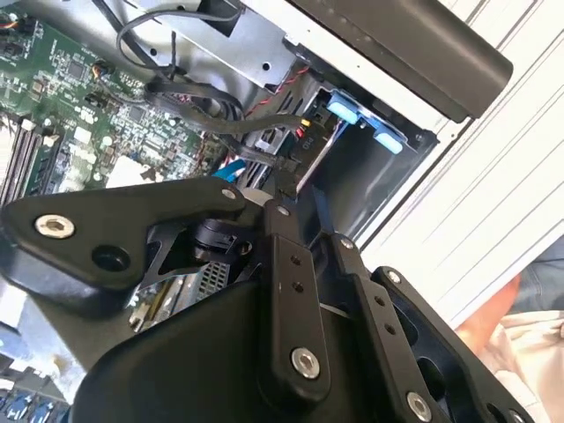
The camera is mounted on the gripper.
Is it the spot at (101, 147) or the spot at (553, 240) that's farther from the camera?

the spot at (553, 240)

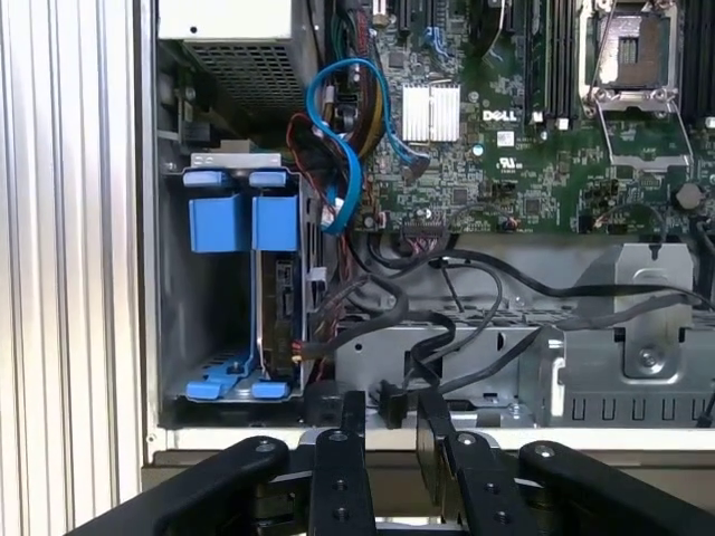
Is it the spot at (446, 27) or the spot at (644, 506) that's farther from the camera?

the spot at (446, 27)

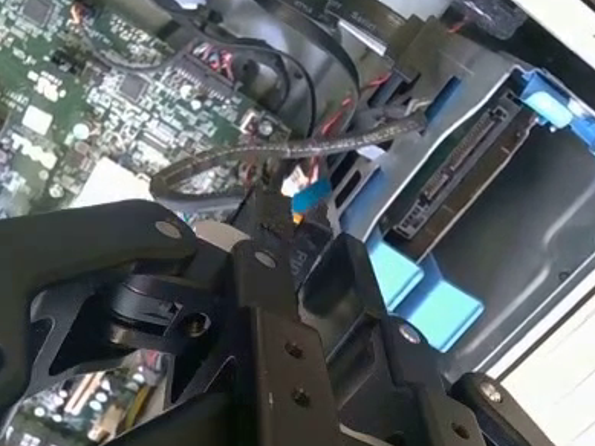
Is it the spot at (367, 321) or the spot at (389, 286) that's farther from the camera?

the spot at (389, 286)

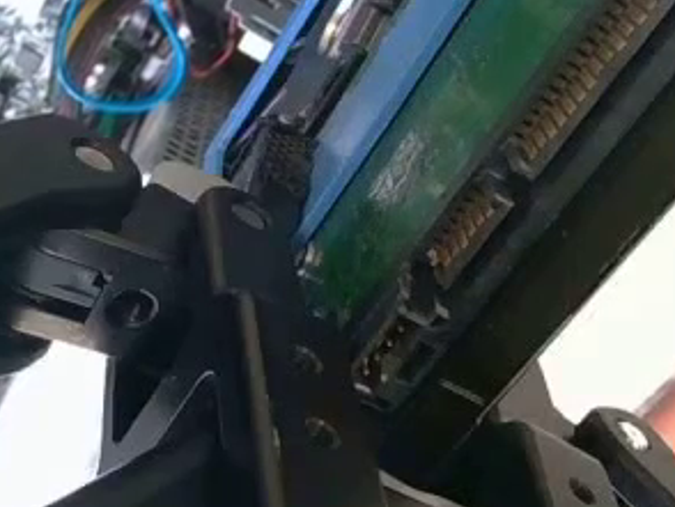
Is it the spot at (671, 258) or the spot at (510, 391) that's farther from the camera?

the spot at (671, 258)

